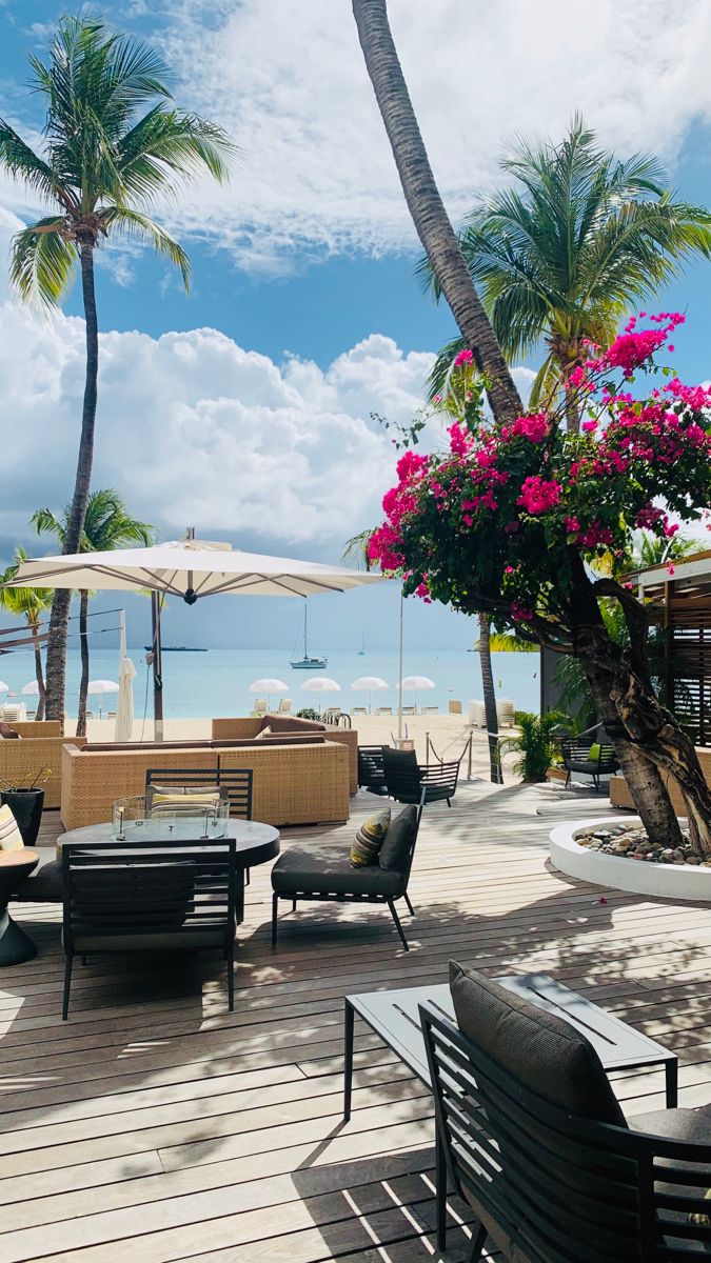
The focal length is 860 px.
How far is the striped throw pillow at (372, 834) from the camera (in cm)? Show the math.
Opposite edges: (379, 812), (359, 867)
True size ≈ 34.1 cm
Size in pixels = √((379 − 359)² + (867 − 812)²) = 59 px
Depth = focal length × true size / size in pixels = 860 × 34.1 / 59 = 497.1 cm
